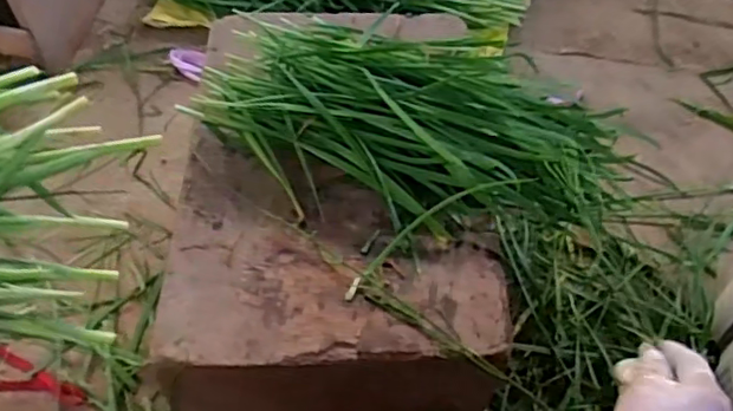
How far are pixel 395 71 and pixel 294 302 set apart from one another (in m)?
0.24

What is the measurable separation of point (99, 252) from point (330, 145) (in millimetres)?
380

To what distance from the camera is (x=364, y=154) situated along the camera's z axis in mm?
603

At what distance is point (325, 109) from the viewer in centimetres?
60.7

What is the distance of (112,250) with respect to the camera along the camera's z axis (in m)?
0.82

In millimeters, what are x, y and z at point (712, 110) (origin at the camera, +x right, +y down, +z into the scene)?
(501, -138, 974)

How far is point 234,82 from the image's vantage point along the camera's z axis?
626mm

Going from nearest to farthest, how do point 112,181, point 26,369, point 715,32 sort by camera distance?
point 26,369, point 112,181, point 715,32

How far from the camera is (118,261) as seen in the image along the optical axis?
2.678 feet

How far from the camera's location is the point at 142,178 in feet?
2.96

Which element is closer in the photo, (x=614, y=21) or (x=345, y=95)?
(x=345, y=95)

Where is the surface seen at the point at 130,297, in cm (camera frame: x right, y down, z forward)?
(-27.6, 10.7, 78.7)

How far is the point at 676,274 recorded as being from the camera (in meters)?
0.81

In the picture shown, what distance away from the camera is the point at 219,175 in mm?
638

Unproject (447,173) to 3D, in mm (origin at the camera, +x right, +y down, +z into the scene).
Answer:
(74, -30, 612)

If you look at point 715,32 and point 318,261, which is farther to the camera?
point 715,32

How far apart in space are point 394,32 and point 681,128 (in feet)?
1.56

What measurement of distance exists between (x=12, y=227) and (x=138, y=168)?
1.963 ft

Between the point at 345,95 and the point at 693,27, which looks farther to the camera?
the point at 693,27

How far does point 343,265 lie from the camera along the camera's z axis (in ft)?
1.92

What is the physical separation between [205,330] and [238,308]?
31 mm

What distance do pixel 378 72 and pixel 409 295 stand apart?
0.22 meters

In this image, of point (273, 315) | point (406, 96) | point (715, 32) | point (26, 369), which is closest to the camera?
point (273, 315)
